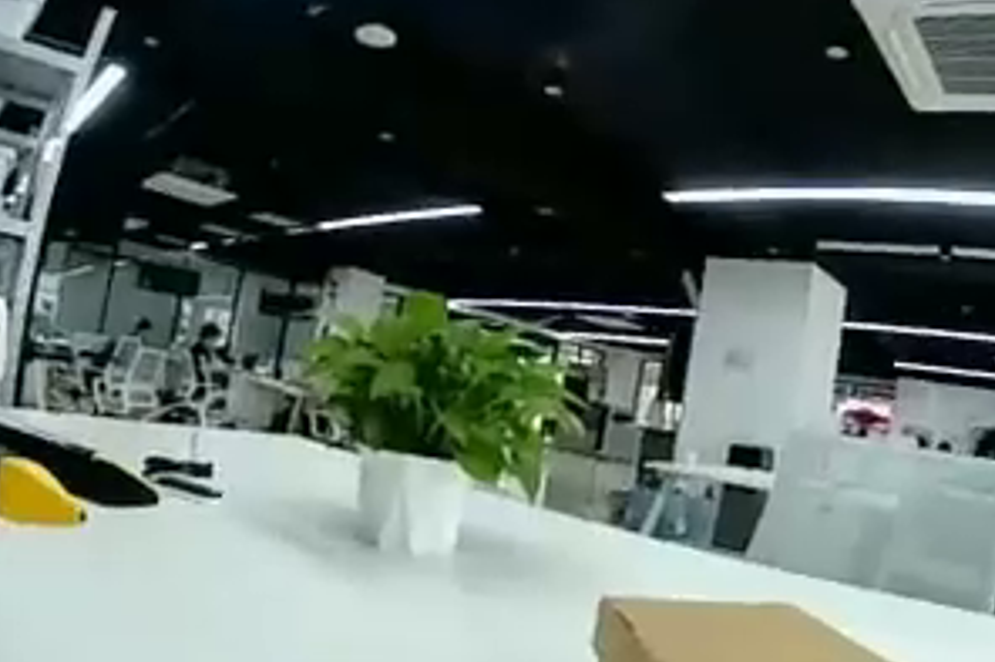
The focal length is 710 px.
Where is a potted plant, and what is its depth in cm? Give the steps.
Location: (445, 401)
Endpoints: (361, 448), (560, 376)
Apparent size = √((560 − 361)² + (448 − 376)²) = 212 px
Actual size ≈ 26.9 cm
Distance = focal length × actual size / apparent size = 710 × 26.9 / 212 = 90.1 cm
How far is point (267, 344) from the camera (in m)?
5.162
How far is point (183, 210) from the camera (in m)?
4.901
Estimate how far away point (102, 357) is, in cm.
460.7
